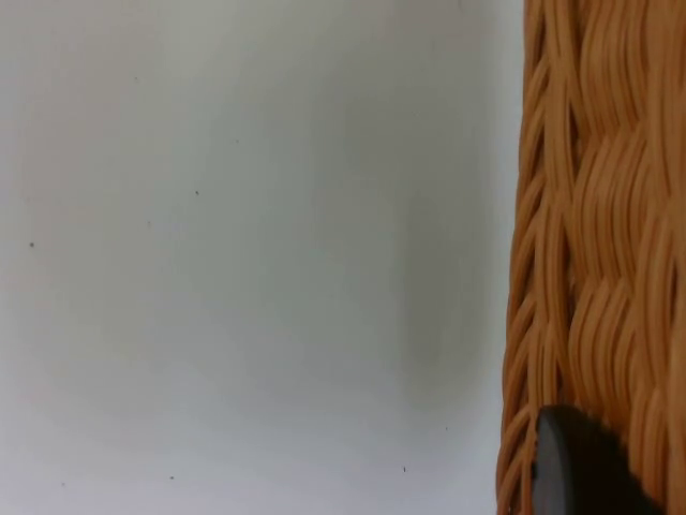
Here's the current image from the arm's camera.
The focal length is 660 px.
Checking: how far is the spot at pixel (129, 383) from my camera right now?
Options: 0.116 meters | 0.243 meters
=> 0.243 meters
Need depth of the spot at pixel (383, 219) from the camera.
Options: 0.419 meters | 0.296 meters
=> 0.296 meters
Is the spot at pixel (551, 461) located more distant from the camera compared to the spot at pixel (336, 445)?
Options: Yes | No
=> No
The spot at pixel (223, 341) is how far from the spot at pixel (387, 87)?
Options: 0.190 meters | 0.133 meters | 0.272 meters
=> 0.133 meters
